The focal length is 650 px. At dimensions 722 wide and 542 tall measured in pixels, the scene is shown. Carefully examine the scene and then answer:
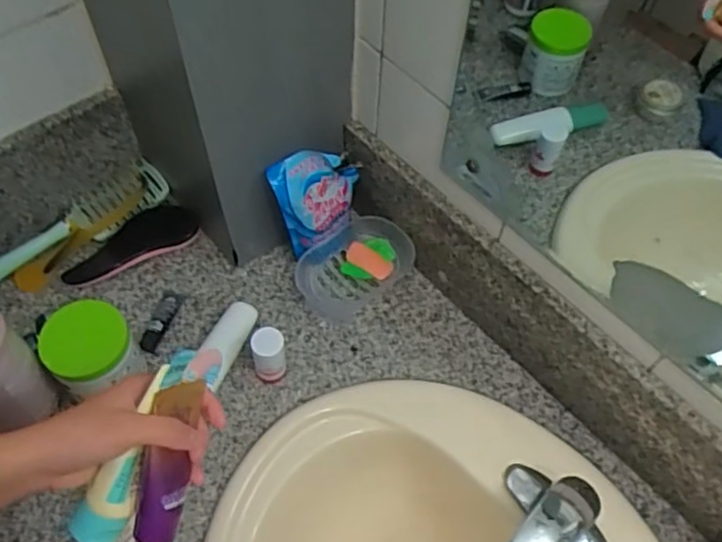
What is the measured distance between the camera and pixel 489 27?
3.536 feet

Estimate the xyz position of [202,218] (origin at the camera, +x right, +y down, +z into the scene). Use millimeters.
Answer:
(-211, -70, 871)

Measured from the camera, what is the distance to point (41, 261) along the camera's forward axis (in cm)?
84.1

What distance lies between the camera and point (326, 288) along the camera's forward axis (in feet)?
2.719

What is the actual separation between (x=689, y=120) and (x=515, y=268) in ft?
1.651

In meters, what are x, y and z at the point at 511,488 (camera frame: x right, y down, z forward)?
(0.160, 0.232, 0.697)

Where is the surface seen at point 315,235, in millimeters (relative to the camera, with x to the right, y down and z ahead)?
(-56, -43, 798)

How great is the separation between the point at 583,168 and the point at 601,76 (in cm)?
20.9

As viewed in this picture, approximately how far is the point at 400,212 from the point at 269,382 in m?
0.260

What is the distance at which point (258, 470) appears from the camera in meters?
0.707

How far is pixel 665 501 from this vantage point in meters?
0.712

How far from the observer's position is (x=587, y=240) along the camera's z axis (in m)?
0.937

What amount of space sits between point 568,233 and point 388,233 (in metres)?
0.270

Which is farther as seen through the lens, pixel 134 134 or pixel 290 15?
pixel 134 134

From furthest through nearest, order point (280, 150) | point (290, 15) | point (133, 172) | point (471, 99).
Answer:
point (471, 99)
point (133, 172)
point (280, 150)
point (290, 15)

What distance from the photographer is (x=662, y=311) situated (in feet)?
1.835

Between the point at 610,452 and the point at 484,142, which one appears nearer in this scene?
the point at 610,452

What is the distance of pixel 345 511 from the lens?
767 millimetres

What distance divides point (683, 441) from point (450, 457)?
0.768ft

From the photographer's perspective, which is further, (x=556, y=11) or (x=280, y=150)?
(x=556, y=11)

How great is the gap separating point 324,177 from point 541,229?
330mm

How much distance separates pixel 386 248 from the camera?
32.82 inches

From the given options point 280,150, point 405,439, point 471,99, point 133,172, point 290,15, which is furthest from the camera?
point 471,99
